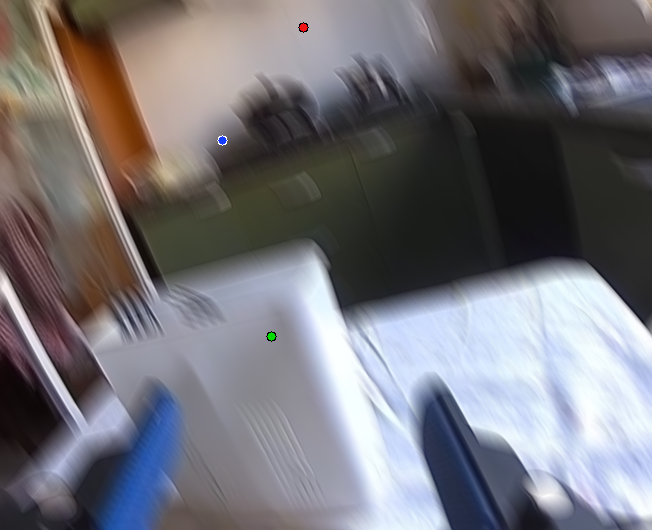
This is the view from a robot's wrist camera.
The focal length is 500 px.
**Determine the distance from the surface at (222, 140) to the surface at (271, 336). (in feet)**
approx. 7.3 ft

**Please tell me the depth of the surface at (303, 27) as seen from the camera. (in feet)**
approx. 7.2 ft

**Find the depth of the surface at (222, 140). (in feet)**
approx. 7.6 ft

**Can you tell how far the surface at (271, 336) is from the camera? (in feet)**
approx. 0.8 ft

